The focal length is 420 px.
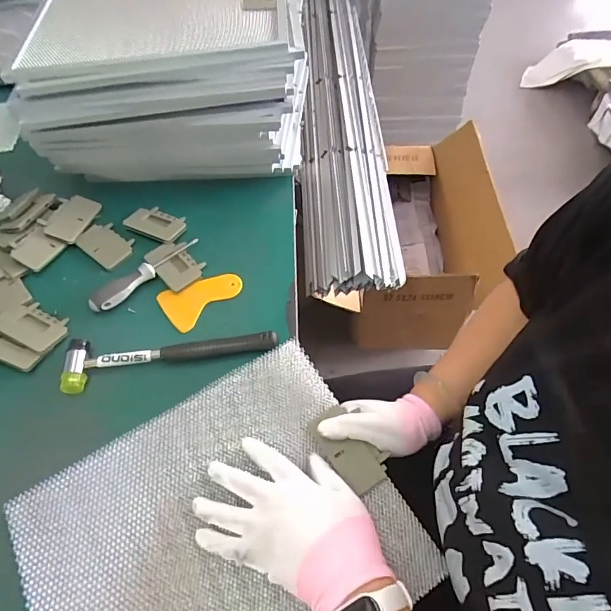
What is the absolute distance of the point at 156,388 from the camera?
0.52m

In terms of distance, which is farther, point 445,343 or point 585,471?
point 445,343

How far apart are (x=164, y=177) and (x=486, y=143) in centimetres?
144.8

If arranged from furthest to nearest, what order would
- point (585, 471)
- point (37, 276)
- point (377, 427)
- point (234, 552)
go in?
point (37, 276)
point (377, 427)
point (234, 552)
point (585, 471)

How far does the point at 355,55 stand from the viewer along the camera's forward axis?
3.689 feet

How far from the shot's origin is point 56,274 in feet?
1.88

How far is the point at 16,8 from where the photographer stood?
3.139 feet

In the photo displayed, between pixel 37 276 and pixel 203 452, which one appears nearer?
pixel 203 452

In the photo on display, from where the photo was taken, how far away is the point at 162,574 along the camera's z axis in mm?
380

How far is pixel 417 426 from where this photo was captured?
1.426 feet

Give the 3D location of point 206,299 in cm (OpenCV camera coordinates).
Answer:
(-12.6, -0.8, 53.4)

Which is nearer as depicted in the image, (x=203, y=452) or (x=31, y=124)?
(x=203, y=452)

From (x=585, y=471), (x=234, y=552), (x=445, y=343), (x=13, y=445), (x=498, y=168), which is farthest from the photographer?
(x=498, y=168)

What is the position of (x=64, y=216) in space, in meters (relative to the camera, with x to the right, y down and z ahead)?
(-0.348, -0.128, 0.606)

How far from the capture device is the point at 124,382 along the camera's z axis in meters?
0.51

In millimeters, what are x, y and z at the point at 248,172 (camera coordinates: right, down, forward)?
(-85, -200, 631)

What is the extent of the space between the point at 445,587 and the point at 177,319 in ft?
1.30

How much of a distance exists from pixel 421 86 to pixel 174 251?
4.138 ft

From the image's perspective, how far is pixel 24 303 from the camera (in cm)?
54.1

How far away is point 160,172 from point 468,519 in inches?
23.42

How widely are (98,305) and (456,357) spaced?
43.2 cm

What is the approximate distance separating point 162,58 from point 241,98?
9.6 cm

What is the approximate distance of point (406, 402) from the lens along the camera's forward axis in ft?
1.50
